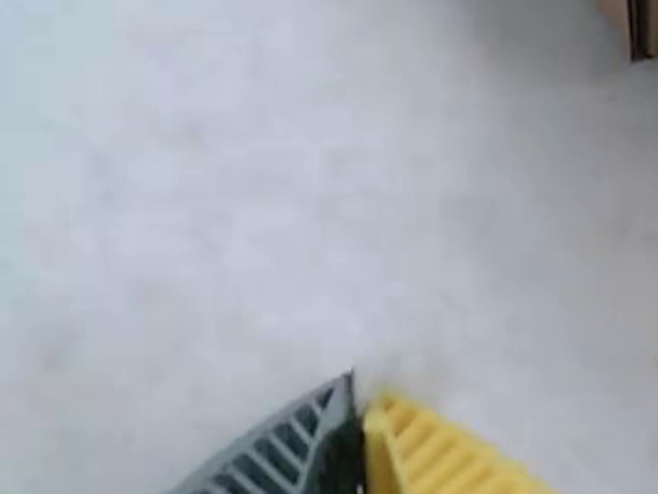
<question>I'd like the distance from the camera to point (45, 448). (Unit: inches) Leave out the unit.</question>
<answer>8</answer>
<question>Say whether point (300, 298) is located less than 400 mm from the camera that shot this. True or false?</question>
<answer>True.</answer>
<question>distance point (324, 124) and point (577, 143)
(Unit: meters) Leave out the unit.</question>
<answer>0.06</answer>
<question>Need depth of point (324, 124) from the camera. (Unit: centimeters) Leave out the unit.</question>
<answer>21</answer>
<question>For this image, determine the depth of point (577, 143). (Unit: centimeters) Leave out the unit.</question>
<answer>18</answer>
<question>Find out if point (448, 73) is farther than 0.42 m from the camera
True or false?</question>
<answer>False.</answer>
